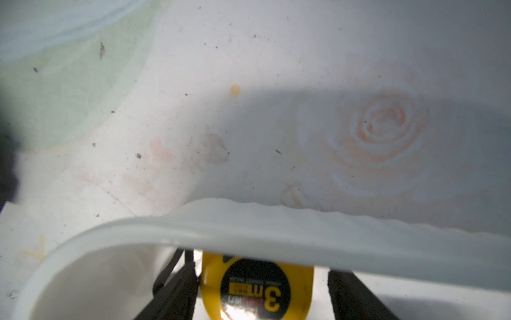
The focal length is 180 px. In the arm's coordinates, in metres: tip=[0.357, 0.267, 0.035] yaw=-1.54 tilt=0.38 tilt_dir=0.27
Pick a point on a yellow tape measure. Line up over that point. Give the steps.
Yellow tape measure: pixel (249, 289)
Spot straight below the gripper: (257, 266)
Offset right in the picture ≈ -0.003 m
Offset up in the picture ≈ -0.006 m
Picture right, in the arm's axes = (cos(yaw), sin(yaw)) = (cos(-1.54), sin(-1.54)) = (0.031, -1.000)
Picture up, in the arm's axes = (-sin(yaw), cos(yaw)) = (1.000, 0.031)
Move = offset right · picture right + offset up · picture up = -0.003 · (0.031, -1.000) + (-0.006) · (1.000, 0.031) = (-0.006, 0.003) m
Goal = tip + move = (0.357, 0.267) + (-0.006, 0.003) = (0.351, 0.270) m
Length of the move = √((-0.006)² + 0.003²) = 0.007 m
Lined up before moving (within 0.02 m)? 0.007 < 0.02, so yes
